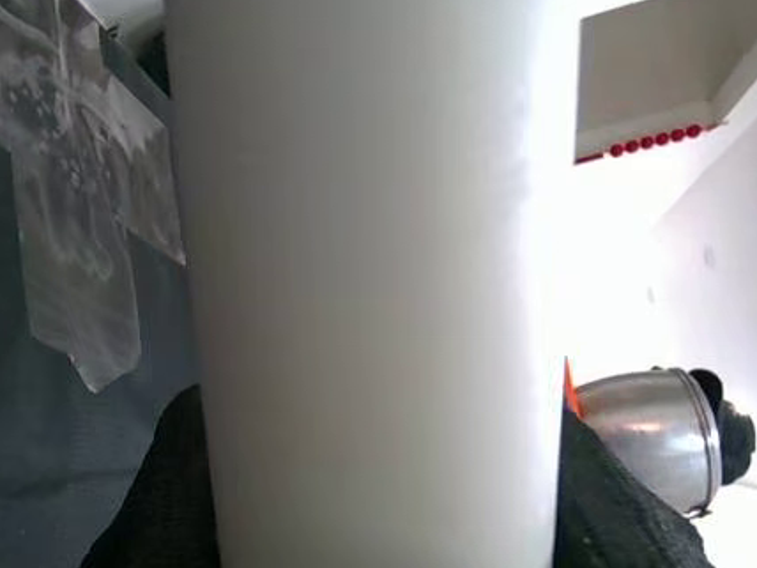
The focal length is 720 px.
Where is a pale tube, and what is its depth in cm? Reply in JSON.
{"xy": [370, 131], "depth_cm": 5.1}
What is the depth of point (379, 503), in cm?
5.4
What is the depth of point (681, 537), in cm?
6.2
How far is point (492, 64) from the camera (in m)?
0.05
